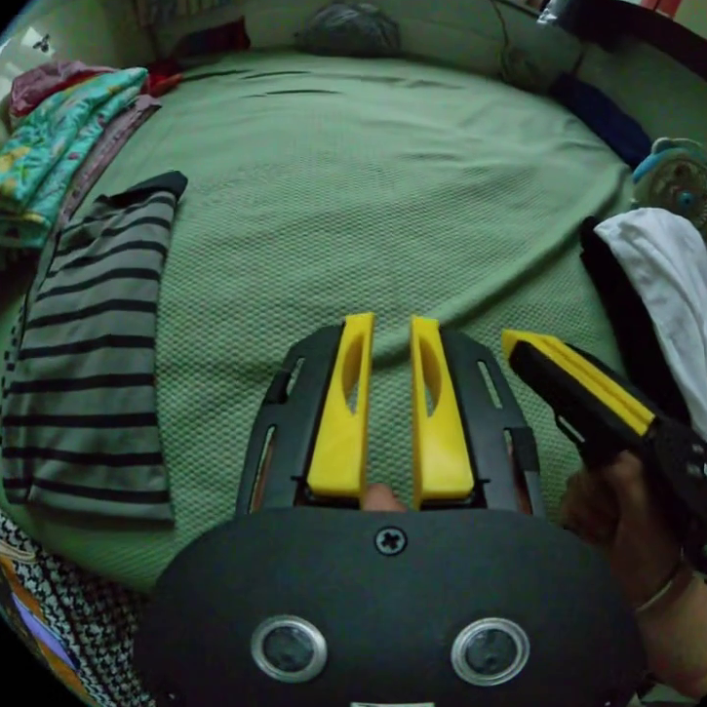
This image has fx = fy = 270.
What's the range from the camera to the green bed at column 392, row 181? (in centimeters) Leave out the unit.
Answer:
40.9
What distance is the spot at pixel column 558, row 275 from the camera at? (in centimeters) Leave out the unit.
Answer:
35.8
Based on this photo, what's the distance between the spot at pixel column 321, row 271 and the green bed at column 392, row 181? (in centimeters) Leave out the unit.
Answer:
22.9
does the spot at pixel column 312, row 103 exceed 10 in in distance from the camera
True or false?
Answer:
True
